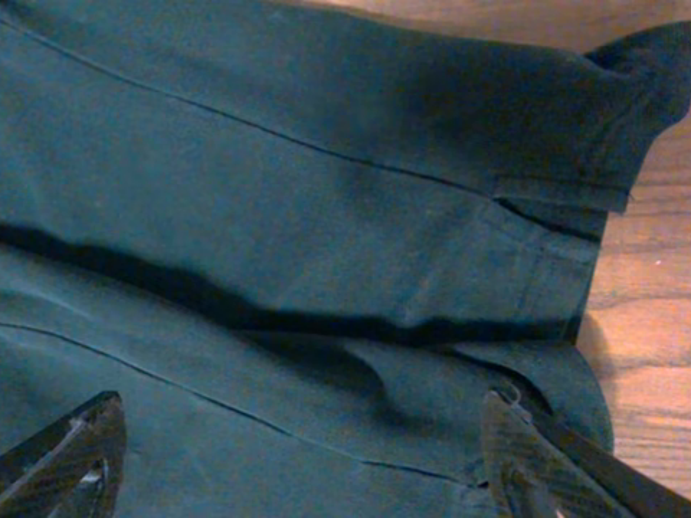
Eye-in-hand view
Q: Question for the scene: gripper goes 7.5 cm ahead in its facing direction — is the black garment seen at <235, 209> still beyond it?
A: yep
Q: What direction, left or right, puts the gripper in line with the black garment seen at <235, 209>?
A: left
